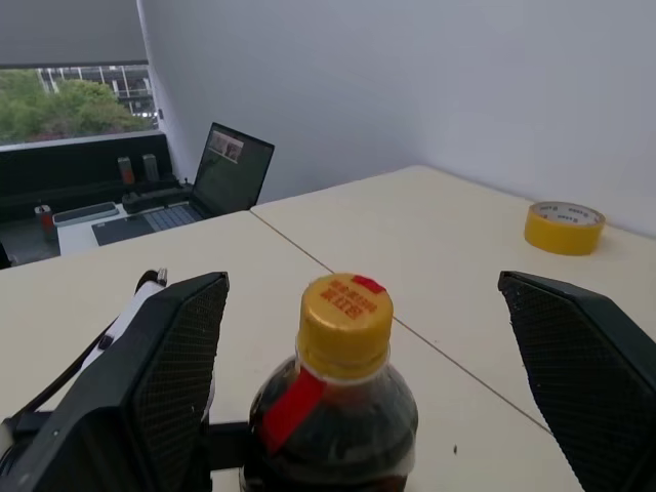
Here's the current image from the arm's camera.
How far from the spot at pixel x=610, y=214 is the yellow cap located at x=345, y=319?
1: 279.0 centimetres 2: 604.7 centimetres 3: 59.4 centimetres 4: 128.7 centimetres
3: 59.4 centimetres
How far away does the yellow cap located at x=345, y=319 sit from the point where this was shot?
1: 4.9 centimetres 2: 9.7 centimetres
2: 9.7 centimetres
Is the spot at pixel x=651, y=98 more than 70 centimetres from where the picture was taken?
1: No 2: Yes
1: No
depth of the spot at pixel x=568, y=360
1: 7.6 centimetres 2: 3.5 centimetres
1: 7.6 centimetres
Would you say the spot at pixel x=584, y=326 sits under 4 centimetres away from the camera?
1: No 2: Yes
1: No
